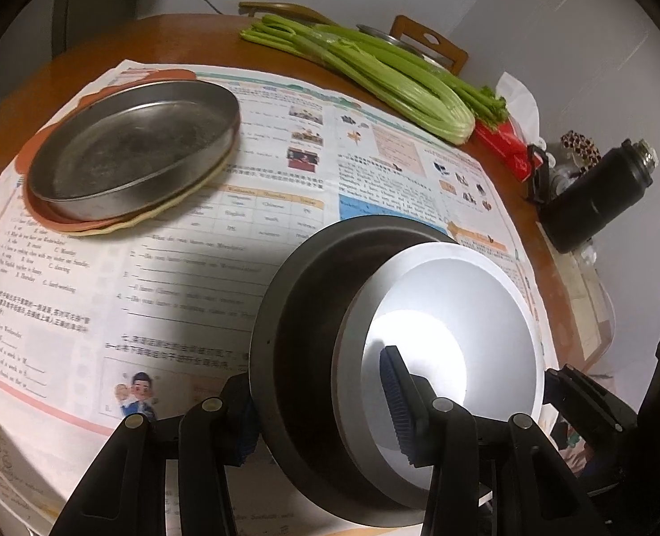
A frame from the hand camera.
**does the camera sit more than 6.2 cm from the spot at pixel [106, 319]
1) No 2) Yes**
2

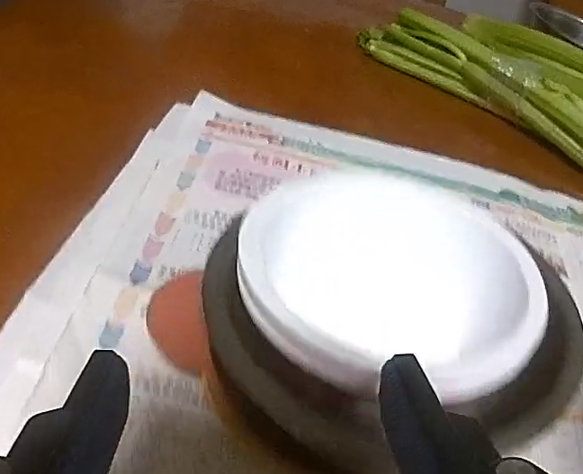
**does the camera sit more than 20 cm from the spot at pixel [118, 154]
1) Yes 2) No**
1

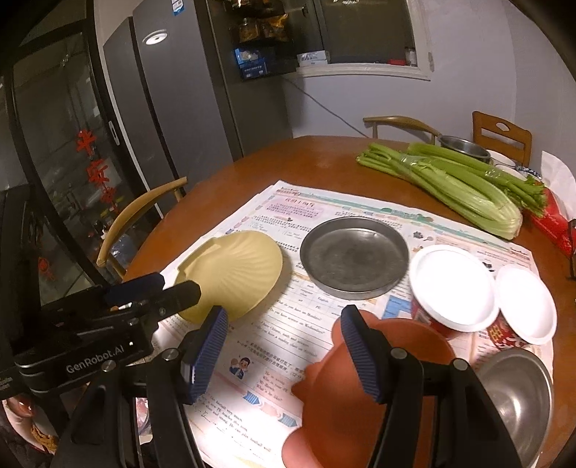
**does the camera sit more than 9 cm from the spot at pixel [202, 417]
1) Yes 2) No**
1

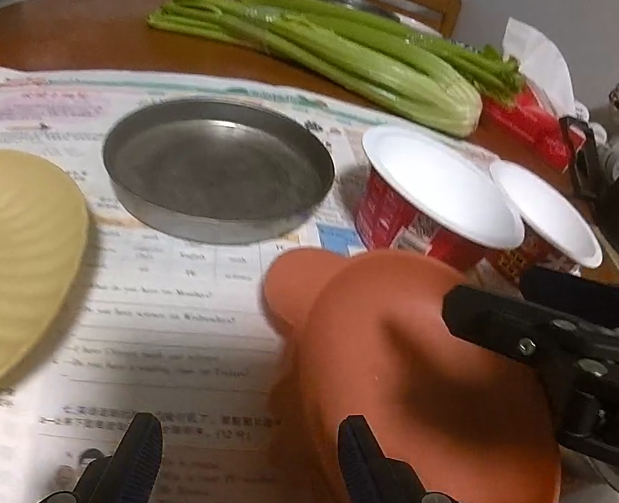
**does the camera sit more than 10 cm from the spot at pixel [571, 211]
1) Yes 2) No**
1

